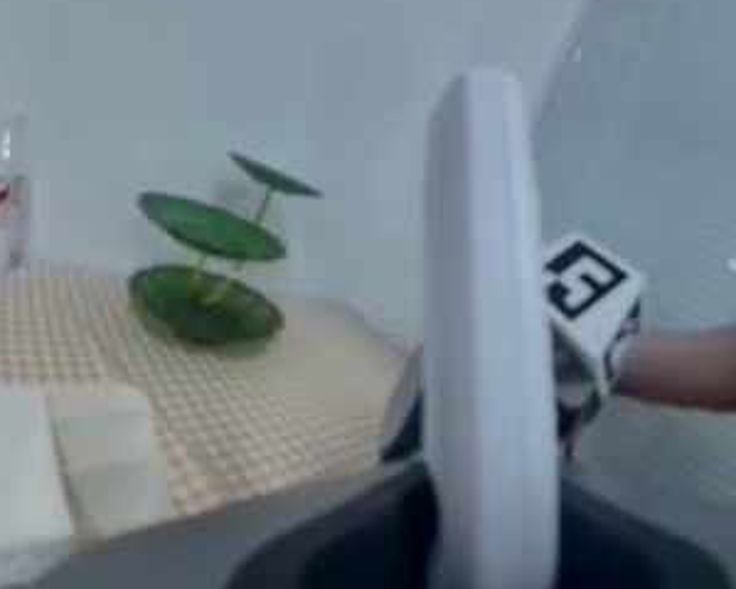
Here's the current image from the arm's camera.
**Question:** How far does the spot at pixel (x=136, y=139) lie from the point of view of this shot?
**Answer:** About 58.0 cm.

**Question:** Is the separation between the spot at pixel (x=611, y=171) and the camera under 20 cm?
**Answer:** no

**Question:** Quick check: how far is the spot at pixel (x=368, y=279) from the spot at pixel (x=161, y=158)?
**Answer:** Roughly 53.6 cm in a straight line.

